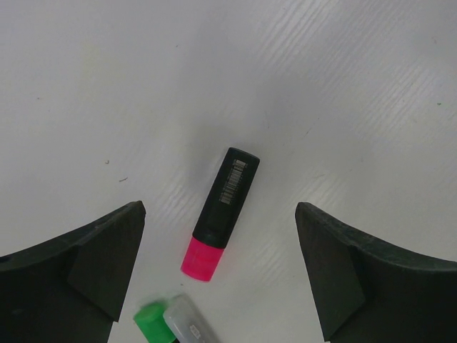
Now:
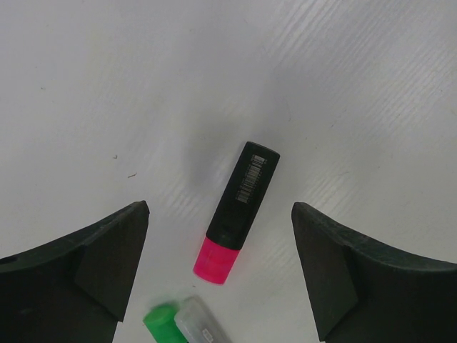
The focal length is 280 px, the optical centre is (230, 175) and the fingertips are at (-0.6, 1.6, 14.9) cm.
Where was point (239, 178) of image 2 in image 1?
[223, 181]
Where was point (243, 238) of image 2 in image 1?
[227, 237]
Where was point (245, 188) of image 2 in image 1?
[228, 190]
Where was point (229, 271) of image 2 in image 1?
[215, 269]
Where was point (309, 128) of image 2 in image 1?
[286, 135]
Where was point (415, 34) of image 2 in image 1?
[378, 51]
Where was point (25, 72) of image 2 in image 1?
[22, 83]
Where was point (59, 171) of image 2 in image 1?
[54, 176]
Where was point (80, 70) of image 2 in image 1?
[74, 81]
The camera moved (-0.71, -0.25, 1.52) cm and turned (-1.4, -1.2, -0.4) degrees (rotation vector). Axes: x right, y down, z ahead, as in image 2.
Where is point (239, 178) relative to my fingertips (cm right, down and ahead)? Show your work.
In image 1: (223, 181)
Lens distortion: small, but the parallax is too slight for a reliable depth
Depth ≈ 18.2 cm
Right of the camera = (x - centre x) * depth / focal length = (239 - 230) * 18.2 / 280 = 0.6 cm
Down from the camera = (y - centre y) * depth / focal length = (178 - 175) * 18.2 / 280 = 0.2 cm
Offset = (right, down, depth) - fingertips = (0.6, 0.2, 18.2) - (-0.6, 1.6, 14.9) = (1.2, -1.4, 3.3) cm
Would closing now pinch that exact spot? no
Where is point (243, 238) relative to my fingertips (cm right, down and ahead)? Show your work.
In image 1: (227, 237)
Lens distortion: small
Corrected for the turn = (227, 237) rotated by (1.4, 1.2, 0.4) degrees = (232, 230)
Shift in x = 232 - 243 = -11 px
Pixels from centre = 232 - 230 = 2 px
Depth = (focal length * move right - pixels from centre * move ahead) / shift = (280 * (-0.71) - 2 * 1.52) / (-11) = (-198.8 - 3.04) / (-11) = -201.84 / (-11) = 18.3 cm
Right of the camera = (x - centre x) * depth / focal length = (243 - 230) * 18.3 / 280 = 0.8 cm
Down from the camera = (y - centre y) * depth / focal length = (238 - 175) * 18.3 / 280 = 4.1 cm
Offset = (right, down, depth) - fingertips = (0.8, 4.1, 18.3) - (-0.6, 1.6, 14.9) = (1.4, 2.5, 3.4) cm
Would closing now pinch that exact spot? no
